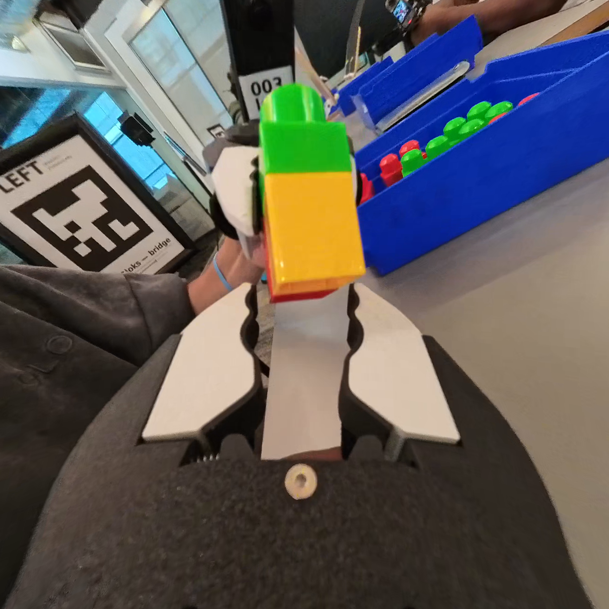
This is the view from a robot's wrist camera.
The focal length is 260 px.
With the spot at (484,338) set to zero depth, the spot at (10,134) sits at 297.0 centimetres.
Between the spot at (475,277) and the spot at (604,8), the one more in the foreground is the spot at (475,277).
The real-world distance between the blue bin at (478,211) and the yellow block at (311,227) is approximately 29.2 centimetres.
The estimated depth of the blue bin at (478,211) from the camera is 28.9 centimetres.
